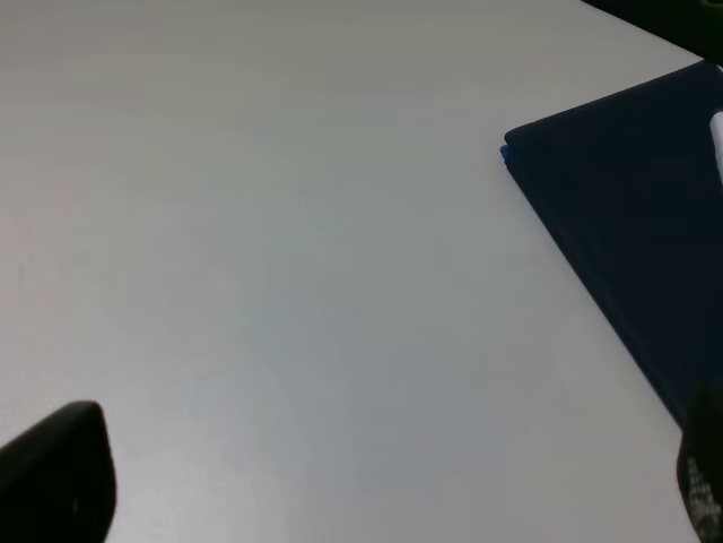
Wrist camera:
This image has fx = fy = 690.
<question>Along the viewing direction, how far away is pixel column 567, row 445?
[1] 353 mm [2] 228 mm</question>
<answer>1</answer>
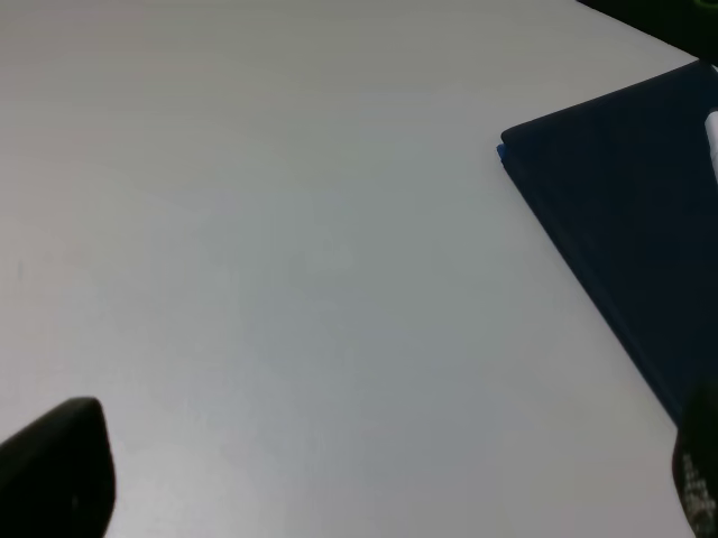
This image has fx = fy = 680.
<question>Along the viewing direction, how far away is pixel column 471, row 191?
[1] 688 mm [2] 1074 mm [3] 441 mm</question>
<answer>3</answer>
